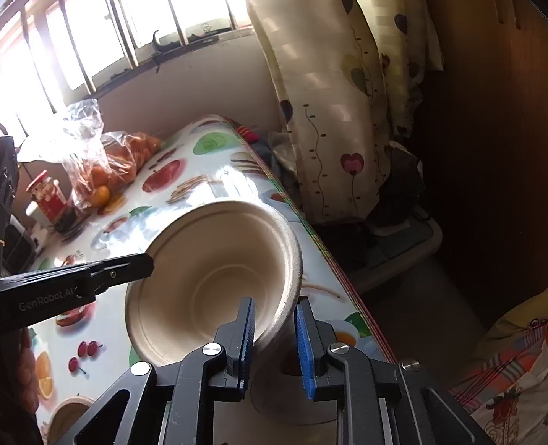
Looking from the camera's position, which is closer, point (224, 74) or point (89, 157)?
point (89, 157)

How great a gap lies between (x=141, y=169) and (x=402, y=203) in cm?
61.5

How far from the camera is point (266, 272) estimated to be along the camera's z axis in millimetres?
169

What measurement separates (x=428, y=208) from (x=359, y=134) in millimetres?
509

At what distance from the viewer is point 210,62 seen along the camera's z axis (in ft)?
1.633

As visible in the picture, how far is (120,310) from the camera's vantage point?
0.195m

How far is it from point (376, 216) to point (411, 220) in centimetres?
15.0

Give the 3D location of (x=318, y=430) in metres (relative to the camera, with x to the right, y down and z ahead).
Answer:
(0.027, 0.123, 0.097)

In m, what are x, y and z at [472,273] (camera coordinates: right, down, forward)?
(0.733, 0.167, 0.622)

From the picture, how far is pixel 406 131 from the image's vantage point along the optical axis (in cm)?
65.3

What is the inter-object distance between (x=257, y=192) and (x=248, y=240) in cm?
10.2

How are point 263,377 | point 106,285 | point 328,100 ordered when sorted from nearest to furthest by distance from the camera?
1. point 106,285
2. point 263,377
3. point 328,100

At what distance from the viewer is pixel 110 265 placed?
0.117m

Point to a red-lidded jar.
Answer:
(48, 198)

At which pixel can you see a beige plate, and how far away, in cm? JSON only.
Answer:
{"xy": [214, 282], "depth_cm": 18.4}

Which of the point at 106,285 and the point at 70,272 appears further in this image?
the point at 106,285

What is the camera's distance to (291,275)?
4.68 inches

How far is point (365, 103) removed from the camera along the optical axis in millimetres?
331

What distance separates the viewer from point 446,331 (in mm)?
633
